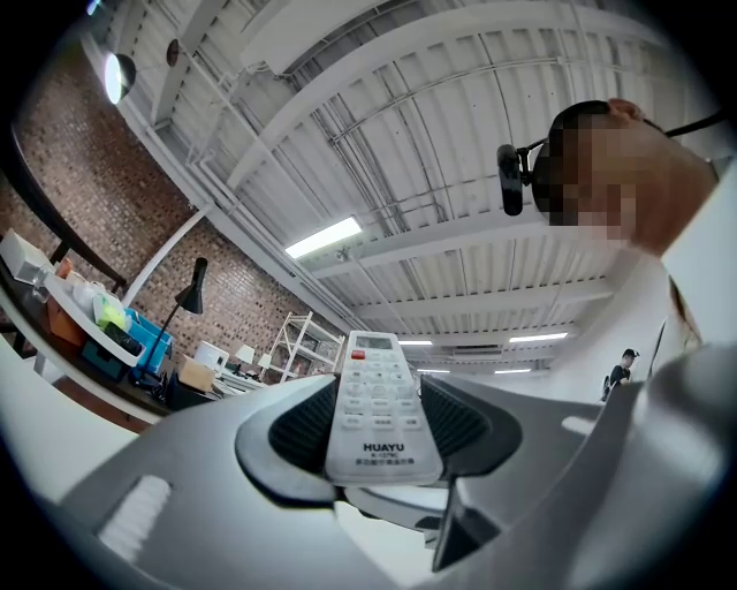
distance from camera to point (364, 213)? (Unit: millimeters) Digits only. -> 2158
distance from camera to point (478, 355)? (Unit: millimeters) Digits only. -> 4109
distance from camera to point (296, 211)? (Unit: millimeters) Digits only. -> 2338
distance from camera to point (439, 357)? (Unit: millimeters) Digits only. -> 4892
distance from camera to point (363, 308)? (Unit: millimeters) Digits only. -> 4135
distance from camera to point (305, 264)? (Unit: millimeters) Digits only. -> 3176
